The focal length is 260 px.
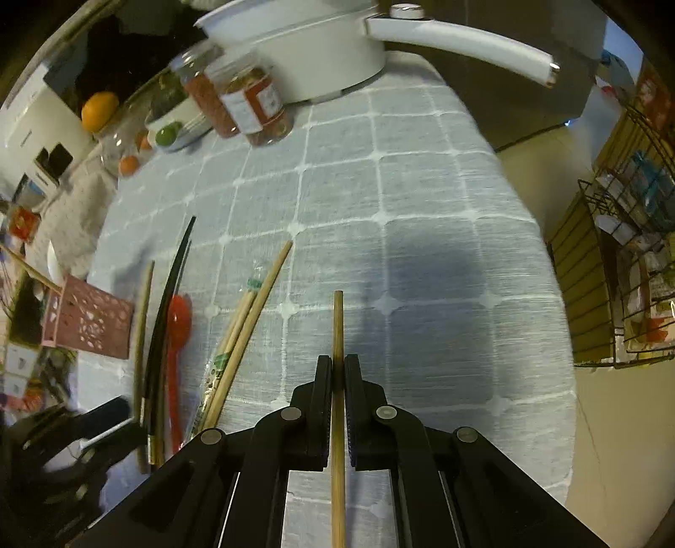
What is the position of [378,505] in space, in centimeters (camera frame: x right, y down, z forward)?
(2.6, 13.7, 12.9)

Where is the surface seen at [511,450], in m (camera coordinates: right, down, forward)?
(0.112, 0.100, 0.119)

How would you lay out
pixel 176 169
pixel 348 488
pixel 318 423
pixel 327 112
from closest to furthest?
pixel 318 423 → pixel 348 488 → pixel 327 112 → pixel 176 169

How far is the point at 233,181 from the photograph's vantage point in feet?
0.815

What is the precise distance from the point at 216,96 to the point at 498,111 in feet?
1.927

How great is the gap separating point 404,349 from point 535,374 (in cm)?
9.5

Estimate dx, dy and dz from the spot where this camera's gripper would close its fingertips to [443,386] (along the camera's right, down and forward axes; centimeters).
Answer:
(6.4, 2.0, 1.8)

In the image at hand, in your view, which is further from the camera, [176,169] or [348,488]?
[176,169]

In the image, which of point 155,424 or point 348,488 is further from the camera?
point 155,424

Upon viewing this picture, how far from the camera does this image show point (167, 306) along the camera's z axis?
0.214m

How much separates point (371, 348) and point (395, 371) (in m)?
0.022

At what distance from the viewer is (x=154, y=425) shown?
17.8cm

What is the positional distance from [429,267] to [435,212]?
0.047m

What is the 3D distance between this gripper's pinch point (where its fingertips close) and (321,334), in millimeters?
51

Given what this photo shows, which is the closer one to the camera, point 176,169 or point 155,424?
point 155,424

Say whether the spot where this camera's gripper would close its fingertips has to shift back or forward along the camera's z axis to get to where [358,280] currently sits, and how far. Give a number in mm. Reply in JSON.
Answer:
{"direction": "forward", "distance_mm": 54}

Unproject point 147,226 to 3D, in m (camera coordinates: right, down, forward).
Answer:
(-0.255, -0.093, 0.267)

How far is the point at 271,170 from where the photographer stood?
23.9 centimetres

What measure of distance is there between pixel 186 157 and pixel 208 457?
0.394 meters

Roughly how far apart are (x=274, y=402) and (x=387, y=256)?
0.132 meters

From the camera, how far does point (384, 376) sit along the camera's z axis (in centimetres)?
15.8

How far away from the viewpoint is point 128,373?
20.8 centimetres

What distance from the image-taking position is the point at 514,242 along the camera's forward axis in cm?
16.3

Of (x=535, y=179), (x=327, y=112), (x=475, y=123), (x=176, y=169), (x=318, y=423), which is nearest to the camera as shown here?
(x=318, y=423)

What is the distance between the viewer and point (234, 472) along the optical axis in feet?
0.201

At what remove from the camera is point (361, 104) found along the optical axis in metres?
0.244

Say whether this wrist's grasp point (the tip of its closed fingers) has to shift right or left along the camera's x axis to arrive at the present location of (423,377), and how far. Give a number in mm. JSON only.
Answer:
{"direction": "right", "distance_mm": 52}
